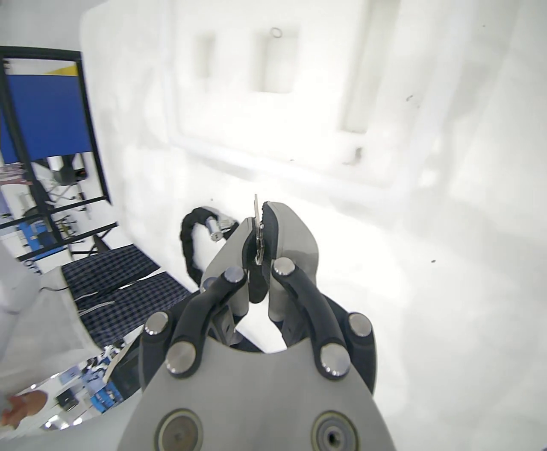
Question: Give the 3D distance separating point x=334, y=56 and point x=461, y=296. Report lengths in mm. Roughly is fine. Spell it out.
Answer: Two hundred forty-five millimetres.

Question: So is point x=461, y=296 further from the camera than 400 millimetres, would you say? (yes/no)
Answer: No.

Question: Need to know if point x=247, y=112 is further from the camera than point x=307, y=127. (yes/no)
Answer: Yes.

Question: Could you estimate how much farther point x=295, y=119 is from the camera than point x=334, y=56 in mm? Roughly is fine. Spell it out.
Answer: Thirty-four millimetres.

Question: Calculate the distance from point x=307, y=127 to point x=247, y=112. Report lengths in mm. Roughly is fine. Spell it out.
Answer: Seventy millimetres.

